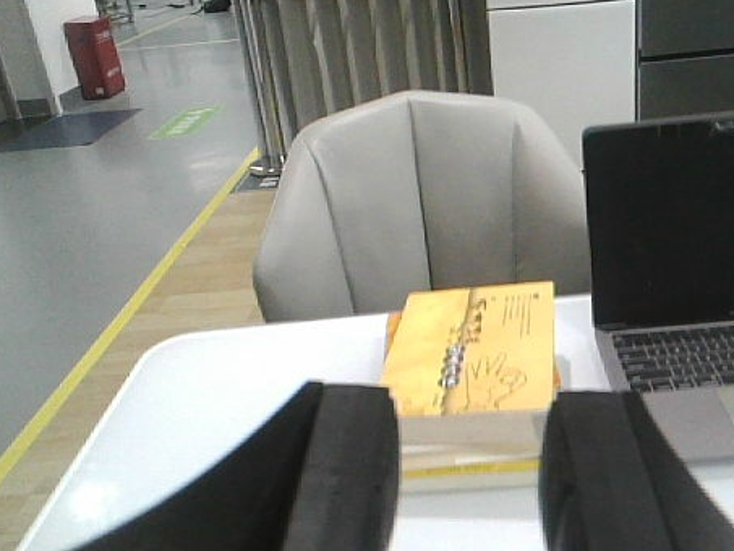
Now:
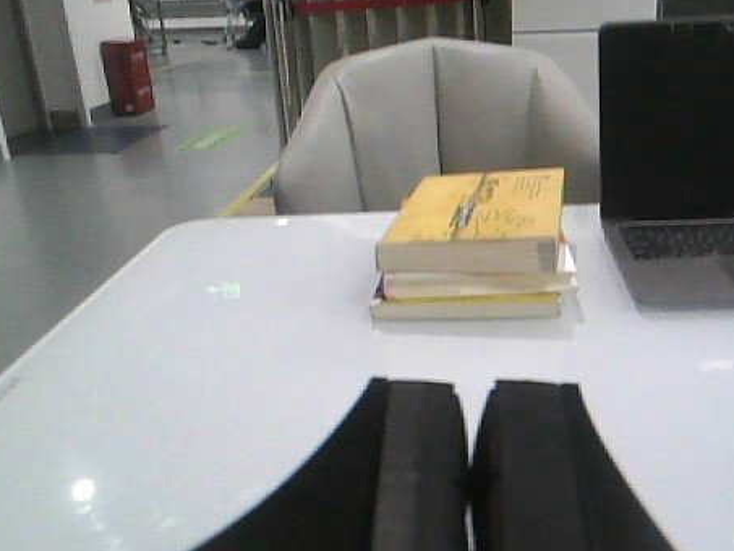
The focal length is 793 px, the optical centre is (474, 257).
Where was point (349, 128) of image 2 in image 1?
[327, 199]
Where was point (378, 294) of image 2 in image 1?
hidden
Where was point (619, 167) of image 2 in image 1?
[610, 273]
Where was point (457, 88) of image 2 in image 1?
[437, 146]
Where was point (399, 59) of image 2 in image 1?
[374, 118]
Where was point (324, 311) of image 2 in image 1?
hidden
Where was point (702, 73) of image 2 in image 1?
[692, 176]
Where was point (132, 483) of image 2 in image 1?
out of view
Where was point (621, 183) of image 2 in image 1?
[613, 289]
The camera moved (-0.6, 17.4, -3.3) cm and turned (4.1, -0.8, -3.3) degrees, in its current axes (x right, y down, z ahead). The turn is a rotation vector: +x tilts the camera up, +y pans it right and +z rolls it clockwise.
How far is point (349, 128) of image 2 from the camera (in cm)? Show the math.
In image 1: (327, 199)
Lens distortion: small
Corrected for the turn = (327, 199) rotated by (-4.1, 0.8, 3.3) degrees = (341, 248)
Disparity in y = 248 − 128 = 120 px
Pixels from centre = 248 − 257 = -9 px
Depth = (focal length × move down − pixels from centre × move ahead) / disparity = (793 × 17.4 − (-9) × (-3.3)) / 120 = (13798.2 − 29.7) / 120 = 13768.5 / 120 = 114.7 cm
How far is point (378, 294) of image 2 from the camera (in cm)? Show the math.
In image 1: hidden, so can't triangulate
Depth ≈ 65.6 cm
